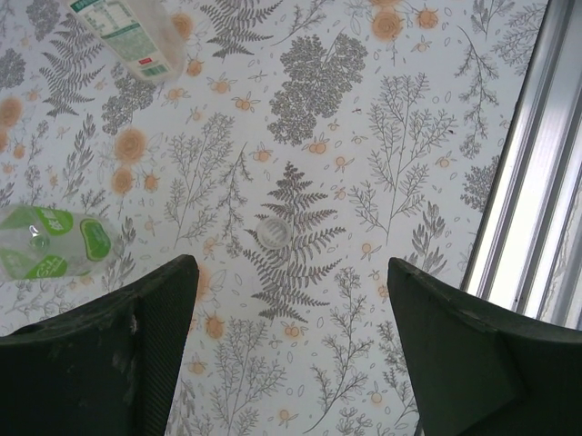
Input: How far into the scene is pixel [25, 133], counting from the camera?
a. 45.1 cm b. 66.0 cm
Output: a
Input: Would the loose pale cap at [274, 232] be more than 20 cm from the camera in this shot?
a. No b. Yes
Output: b
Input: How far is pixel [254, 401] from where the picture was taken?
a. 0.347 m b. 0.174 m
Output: a
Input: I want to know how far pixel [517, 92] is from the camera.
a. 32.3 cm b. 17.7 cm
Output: a
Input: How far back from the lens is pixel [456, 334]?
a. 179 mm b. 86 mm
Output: b
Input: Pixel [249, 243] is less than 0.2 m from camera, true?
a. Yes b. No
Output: b
